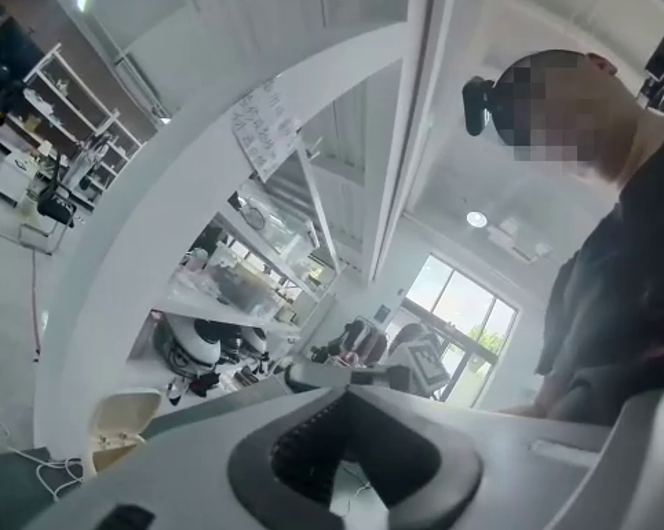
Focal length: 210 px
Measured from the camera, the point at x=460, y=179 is 4.33 metres away.
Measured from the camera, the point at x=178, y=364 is 0.87 metres away.
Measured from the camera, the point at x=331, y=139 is 2.44 metres away.
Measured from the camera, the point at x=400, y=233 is 6.02 metres away.
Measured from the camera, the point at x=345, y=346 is 4.20 metres away.
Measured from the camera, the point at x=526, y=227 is 3.90 metres away.
